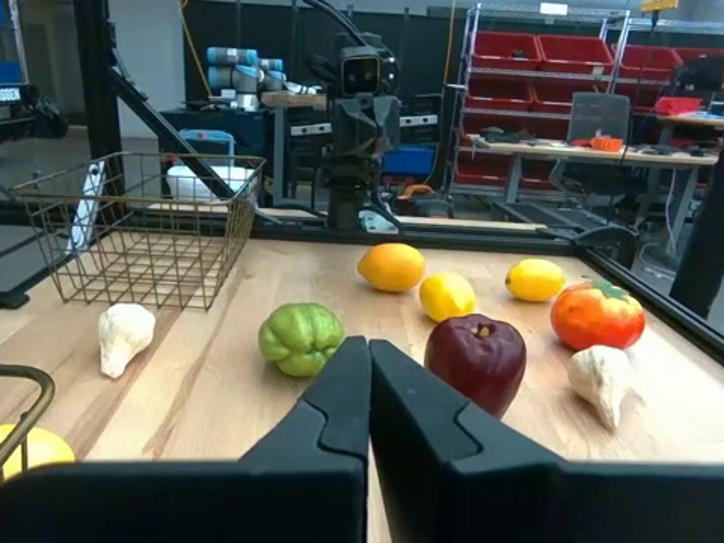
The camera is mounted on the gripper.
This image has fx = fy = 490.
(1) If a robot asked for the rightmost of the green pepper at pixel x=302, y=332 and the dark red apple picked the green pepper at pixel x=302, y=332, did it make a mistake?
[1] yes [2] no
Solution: 1
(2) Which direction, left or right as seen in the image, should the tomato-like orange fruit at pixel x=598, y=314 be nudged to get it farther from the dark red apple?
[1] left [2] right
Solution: 2
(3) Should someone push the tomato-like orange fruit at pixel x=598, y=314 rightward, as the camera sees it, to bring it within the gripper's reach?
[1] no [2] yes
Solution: 1
